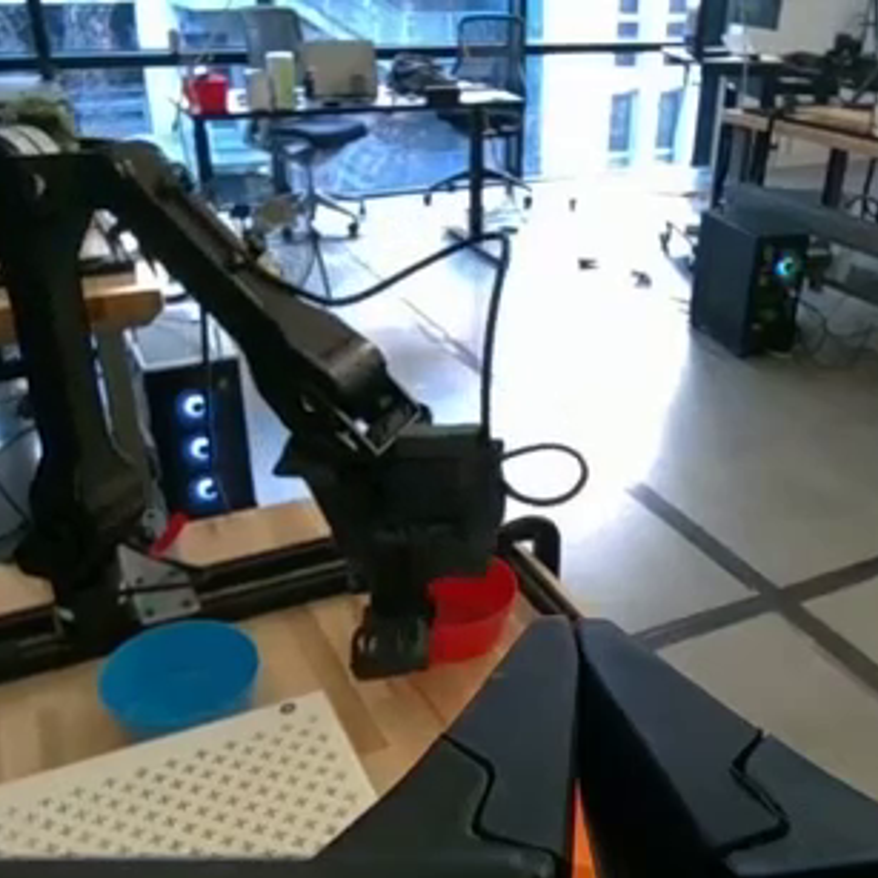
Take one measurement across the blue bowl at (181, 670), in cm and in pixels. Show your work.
True size ~ 11.8 cm
Edge pixels: (100, 695), (256, 657)
Size in the image = sqrt((256 - 100)**2 + (695 - 657)**2) = 161 px
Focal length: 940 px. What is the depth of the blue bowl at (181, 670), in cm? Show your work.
Depth = focal length * true size / size in the image = 940 * 11.8 / 161 = 68.9 cm
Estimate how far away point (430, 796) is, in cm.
6.5
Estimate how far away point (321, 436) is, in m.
0.60
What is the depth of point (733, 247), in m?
3.71
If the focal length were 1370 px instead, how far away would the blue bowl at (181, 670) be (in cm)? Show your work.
Depth = focal length * true size / size in the image = 1370 * 11.8 / 161 = 100.4 cm
